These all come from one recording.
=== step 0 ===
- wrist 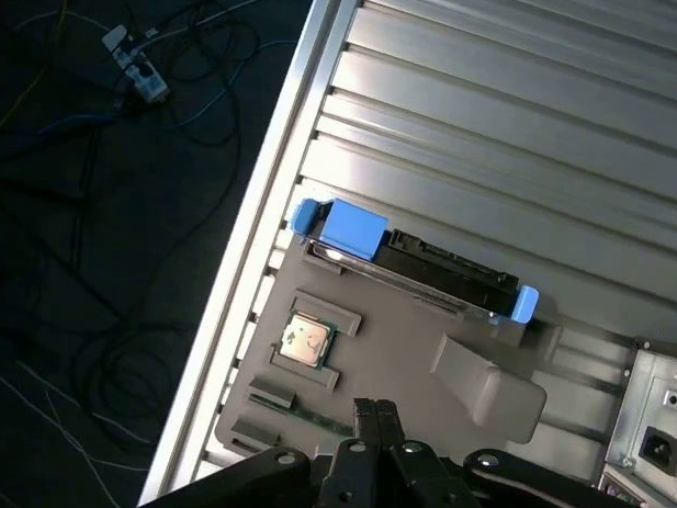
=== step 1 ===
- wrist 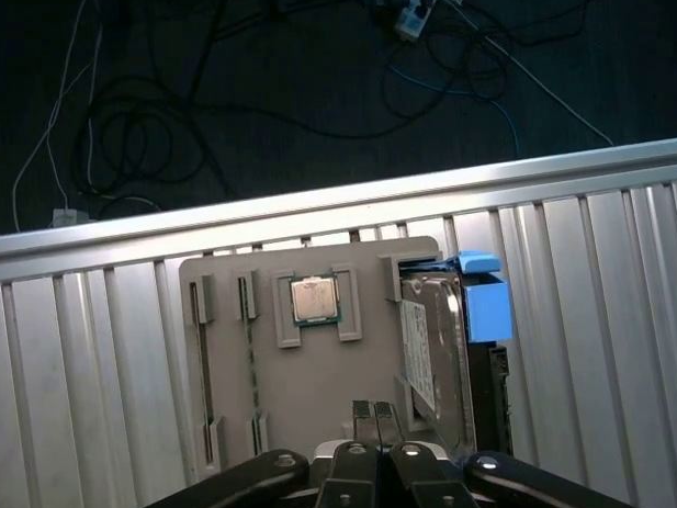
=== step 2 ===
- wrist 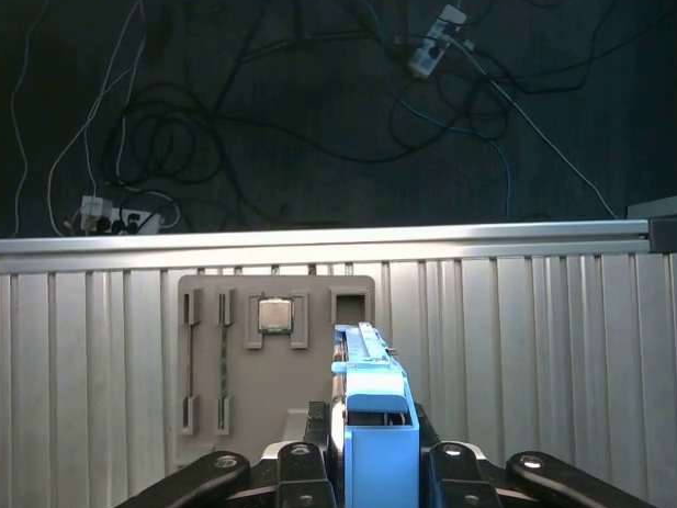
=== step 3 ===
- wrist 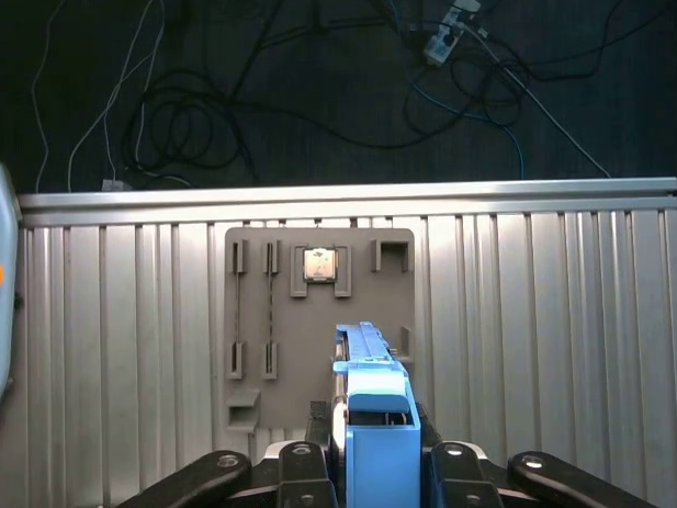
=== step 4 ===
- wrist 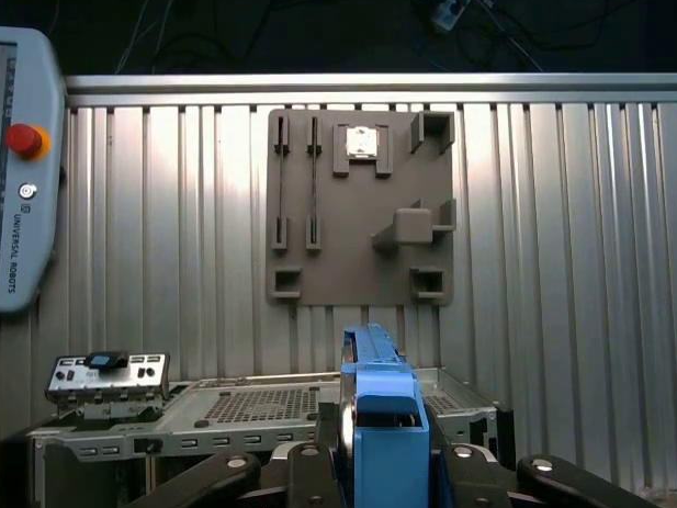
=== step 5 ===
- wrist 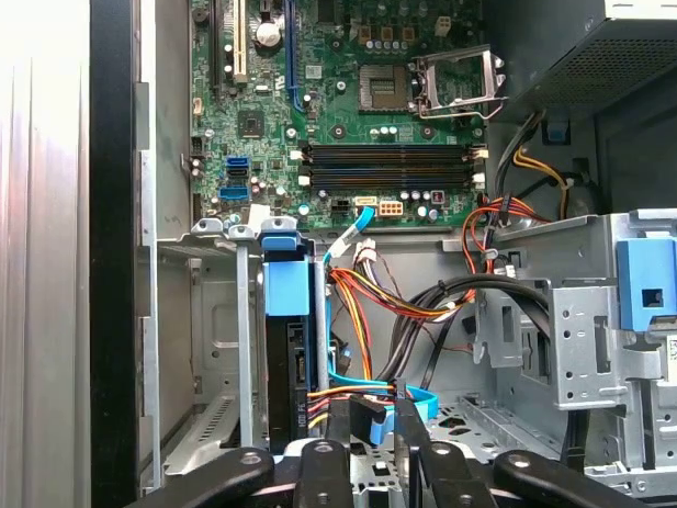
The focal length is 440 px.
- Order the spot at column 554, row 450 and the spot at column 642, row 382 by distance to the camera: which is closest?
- The spot at column 642, row 382 is closer to the camera.
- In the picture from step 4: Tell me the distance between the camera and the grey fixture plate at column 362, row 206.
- I'd say 482mm.
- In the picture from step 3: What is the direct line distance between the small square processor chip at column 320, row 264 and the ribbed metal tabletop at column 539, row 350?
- It comes to 262mm.
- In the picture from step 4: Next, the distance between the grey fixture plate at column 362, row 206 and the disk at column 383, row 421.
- Best guess: 379mm.
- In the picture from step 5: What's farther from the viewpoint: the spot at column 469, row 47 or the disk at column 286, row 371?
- The spot at column 469, row 47 is deeper.
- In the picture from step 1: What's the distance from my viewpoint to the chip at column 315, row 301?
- The chip at column 315, row 301 sits about 331mm away.
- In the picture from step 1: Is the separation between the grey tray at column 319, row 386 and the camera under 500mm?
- yes
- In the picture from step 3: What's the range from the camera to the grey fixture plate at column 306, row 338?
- Roughly 469mm from the viewpoint.
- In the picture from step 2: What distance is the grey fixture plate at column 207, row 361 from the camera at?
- Depth: 452mm.
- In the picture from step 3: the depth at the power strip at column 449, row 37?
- The power strip at column 449, row 37 sits about 1301mm away.
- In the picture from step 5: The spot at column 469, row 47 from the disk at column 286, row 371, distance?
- About 322mm.
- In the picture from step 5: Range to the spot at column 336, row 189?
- 364mm, roughly.
